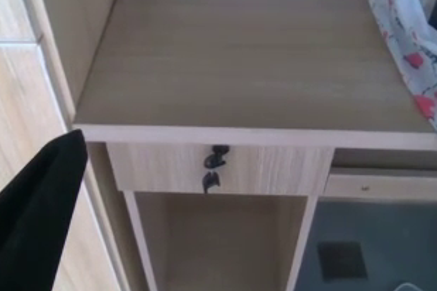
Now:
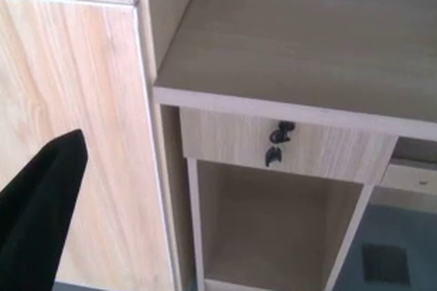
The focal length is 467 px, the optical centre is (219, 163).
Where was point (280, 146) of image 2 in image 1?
[216, 170]
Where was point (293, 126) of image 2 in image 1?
[227, 149]
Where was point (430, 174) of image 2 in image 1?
[371, 179]
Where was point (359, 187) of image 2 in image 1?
[304, 199]
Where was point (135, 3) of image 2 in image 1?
[37, 40]
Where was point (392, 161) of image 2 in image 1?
[332, 172]
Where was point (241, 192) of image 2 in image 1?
[189, 208]
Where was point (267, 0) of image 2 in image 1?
[188, 16]
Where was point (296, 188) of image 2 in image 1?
[244, 197]
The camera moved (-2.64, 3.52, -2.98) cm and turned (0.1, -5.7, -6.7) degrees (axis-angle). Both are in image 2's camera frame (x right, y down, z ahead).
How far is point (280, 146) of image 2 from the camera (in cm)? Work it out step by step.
Match in image 1: (216, 170)
Lens distortion: small
With the camera's turn undone = (216, 170) rotated by (-0.1, 5.7, 6.7) degrees = (262, 173)
Shift in y = 173 − 146 = 27 px
Pixels from centre = 173 − 163 = 10 px
Depth = (focal length × move down − pixels from centre × move ahead) / shift = (467 × 3.52 − 10 × (-2.98)) / 27 = (1643.84 − (-29.8)) / 27 = 1673.64 / 27 = 62.0 cm
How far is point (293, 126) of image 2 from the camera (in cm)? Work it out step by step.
Match in image 1: (227, 149)
Lens distortion: small
With the camera's turn undone = (227, 149) rotated by (-0.1, 5.7, 6.7) degrees = (275, 153)
Shift in y = 153 − 126 = 27 px
Pixels from centre = 153 − 163 = -10 px
Depth = (focal length × move down − pixels from centre × move ahead) / shift = (467 × 3.52 − (-10) × (-2.98)) / 27 = (1643.84 − 29.8) / 27 = 1614.04 / 27 = 59.8 cm
